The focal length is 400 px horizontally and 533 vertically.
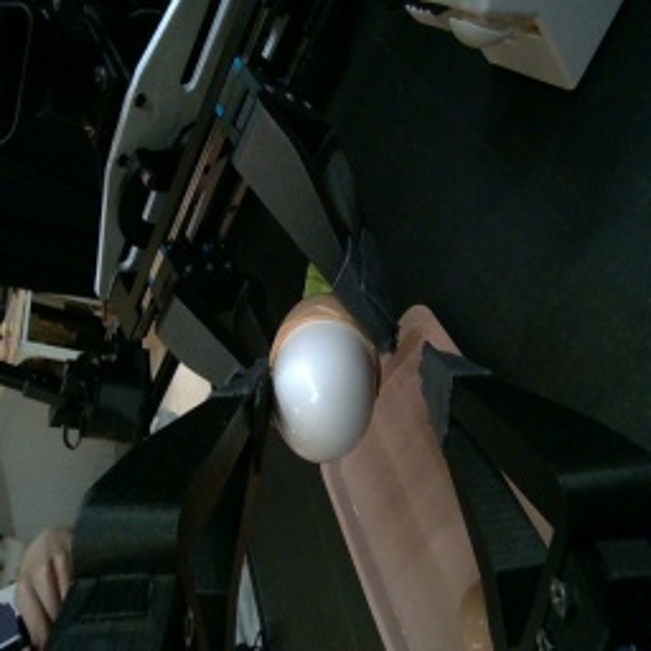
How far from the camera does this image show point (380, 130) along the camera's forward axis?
425 millimetres

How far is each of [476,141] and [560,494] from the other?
306 millimetres

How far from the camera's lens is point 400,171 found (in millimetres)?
392

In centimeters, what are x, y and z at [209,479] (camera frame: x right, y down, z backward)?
(-2.5, 2.5, -8.5)

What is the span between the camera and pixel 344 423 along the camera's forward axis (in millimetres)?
133

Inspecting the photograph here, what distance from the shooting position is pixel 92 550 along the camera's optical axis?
2.75 inches

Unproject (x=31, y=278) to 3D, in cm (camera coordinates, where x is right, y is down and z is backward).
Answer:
(-55.4, -6.3, -74.0)

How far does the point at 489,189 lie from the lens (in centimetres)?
31.5

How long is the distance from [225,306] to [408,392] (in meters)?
0.188

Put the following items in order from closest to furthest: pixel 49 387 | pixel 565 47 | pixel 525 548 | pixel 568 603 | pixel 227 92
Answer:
pixel 568 603
pixel 525 548
pixel 227 92
pixel 565 47
pixel 49 387

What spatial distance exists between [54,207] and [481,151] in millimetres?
685

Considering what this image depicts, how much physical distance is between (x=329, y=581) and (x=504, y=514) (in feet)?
0.986

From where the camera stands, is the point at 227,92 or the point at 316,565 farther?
the point at 316,565

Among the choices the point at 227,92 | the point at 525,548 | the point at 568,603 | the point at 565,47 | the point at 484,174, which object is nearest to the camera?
the point at 568,603

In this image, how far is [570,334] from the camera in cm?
25.3

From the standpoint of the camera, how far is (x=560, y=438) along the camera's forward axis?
0.082 metres

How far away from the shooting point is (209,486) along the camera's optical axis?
0.085m

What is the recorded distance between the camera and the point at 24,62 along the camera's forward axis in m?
0.146

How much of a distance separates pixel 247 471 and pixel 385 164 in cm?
34.1

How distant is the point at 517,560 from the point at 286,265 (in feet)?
1.446

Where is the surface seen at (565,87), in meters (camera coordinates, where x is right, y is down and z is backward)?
(0.163, -0.121, -0.271)

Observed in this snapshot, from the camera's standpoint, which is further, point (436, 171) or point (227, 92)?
point (436, 171)

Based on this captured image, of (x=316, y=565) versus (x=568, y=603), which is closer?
(x=568, y=603)
